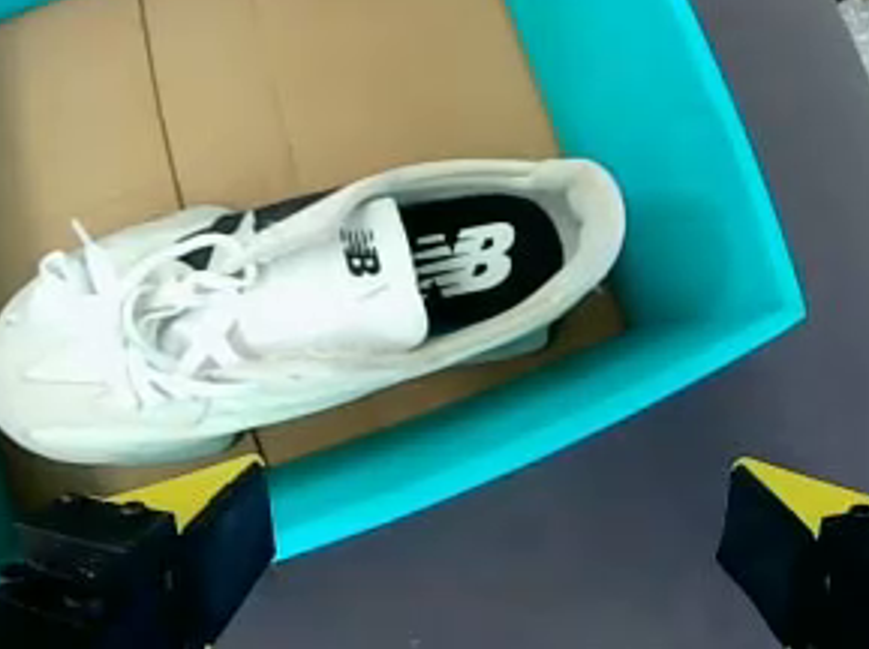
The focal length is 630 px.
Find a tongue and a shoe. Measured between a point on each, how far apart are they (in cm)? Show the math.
Tongue: at (341, 295), depth ≈ 21.1 cm
Shoe: at (205, 326), depth ≈ 20.7 cm
Gap across the image ≈ 5.2 cm
Depth gap = 21.1 − 20.7 = 0.4 cm
Total distance = √(gap across the image² + depth gap²) = √(5.2² + 0.4²) = 5.2 cm
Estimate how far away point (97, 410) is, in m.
0.204
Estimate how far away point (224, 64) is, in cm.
31.1
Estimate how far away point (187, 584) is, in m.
0.073
